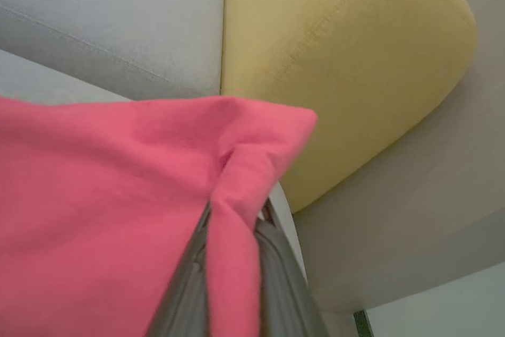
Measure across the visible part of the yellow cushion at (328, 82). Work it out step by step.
Real size: about 41.3 cm
Endpoints: (222, 82), (456, 82)
Apparent size = 456 - 222 = 234 px
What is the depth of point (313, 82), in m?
0.402
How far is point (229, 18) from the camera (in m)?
0.746
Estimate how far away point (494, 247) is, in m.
0.444
